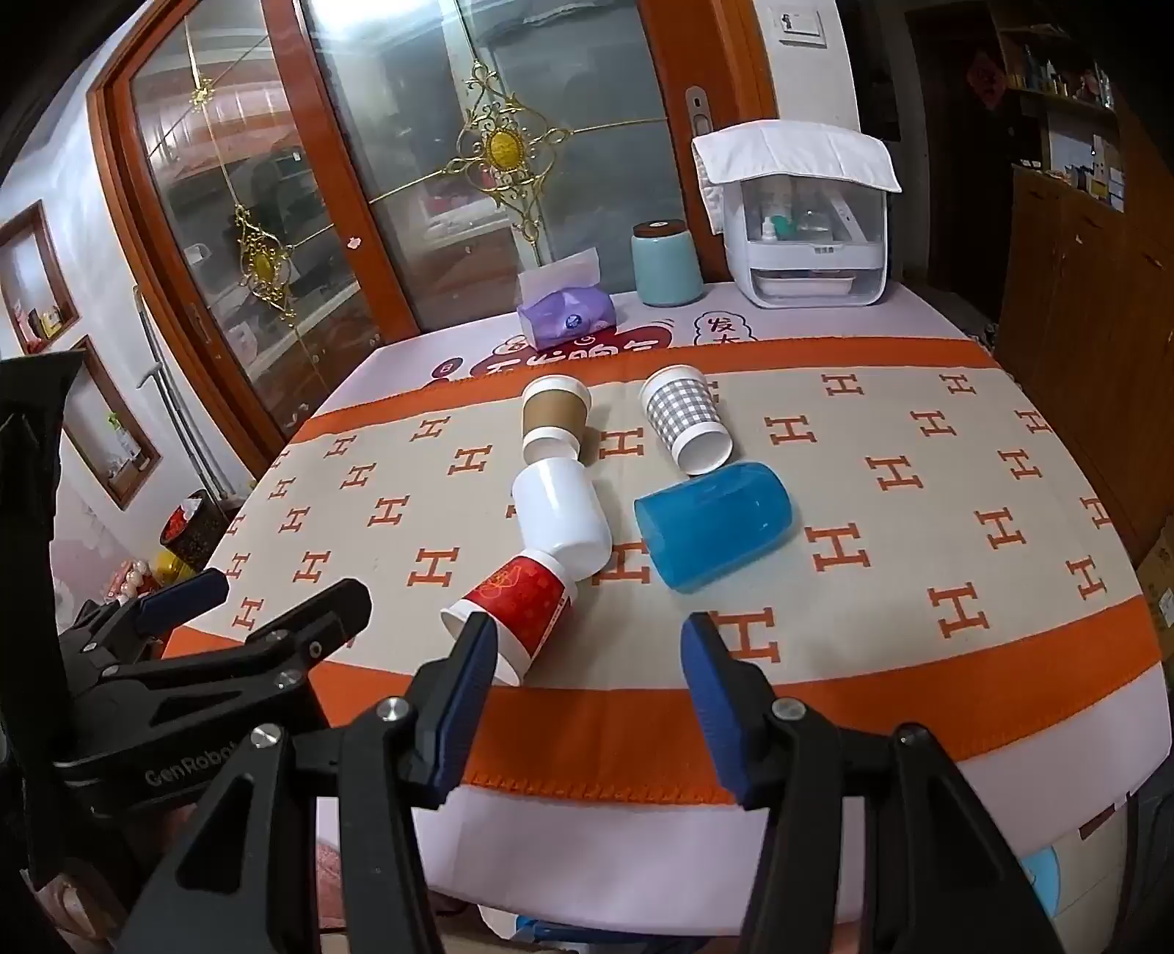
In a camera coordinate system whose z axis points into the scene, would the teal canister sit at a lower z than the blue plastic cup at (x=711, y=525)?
No
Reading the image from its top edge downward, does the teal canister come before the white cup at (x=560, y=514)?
Yes
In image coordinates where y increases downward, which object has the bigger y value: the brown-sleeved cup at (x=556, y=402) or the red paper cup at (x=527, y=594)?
The red paper cup
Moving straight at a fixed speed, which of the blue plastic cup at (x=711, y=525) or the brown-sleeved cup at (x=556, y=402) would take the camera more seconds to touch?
The brown-sleeved cup
